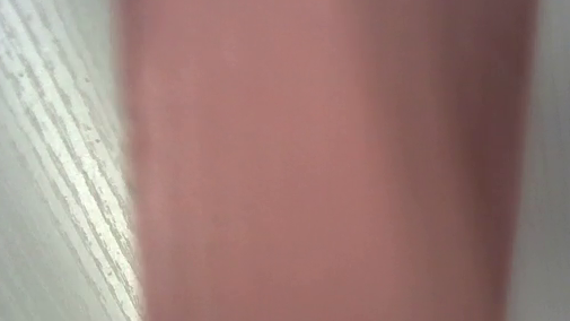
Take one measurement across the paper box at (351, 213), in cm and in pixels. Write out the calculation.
Physical span ≈ 12.7 cm
Opposite edges: (137, 213), (515, 213)
Apparent span = 515 − 137 = 378 px
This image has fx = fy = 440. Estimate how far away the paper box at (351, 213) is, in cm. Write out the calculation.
Depth = focal length × physical span ÷ apparent span = 440 × 12.7 ÷ 378 = 14.8 cm
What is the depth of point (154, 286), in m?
0.15
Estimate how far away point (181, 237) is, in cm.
14.5
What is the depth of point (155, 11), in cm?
12.6
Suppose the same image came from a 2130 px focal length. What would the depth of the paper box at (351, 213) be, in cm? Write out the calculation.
Depth = focal length × physical span ÷ apparent span = 2130 × 12.7 ÷ 378 = 71.6 cm
